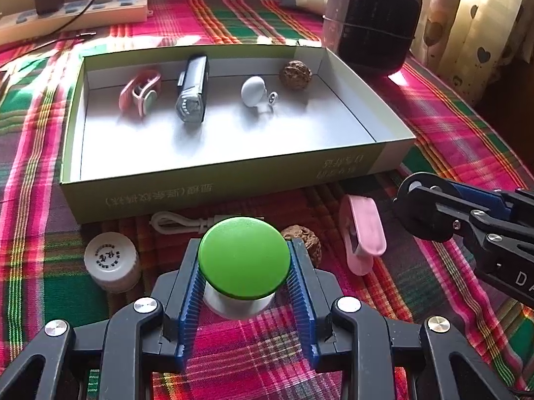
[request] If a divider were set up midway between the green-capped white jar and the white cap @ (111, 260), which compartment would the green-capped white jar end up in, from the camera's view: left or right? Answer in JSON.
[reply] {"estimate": "right"}
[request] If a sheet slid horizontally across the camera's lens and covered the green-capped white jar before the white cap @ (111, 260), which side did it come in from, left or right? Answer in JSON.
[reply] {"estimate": "right"}
